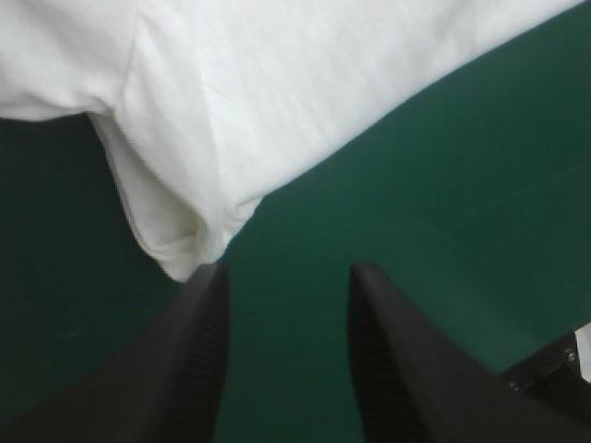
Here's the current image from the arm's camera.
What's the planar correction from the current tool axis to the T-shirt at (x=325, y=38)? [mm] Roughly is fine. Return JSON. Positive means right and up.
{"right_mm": 12, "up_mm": 48}

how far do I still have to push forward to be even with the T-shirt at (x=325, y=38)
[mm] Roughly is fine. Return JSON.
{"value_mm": 80}

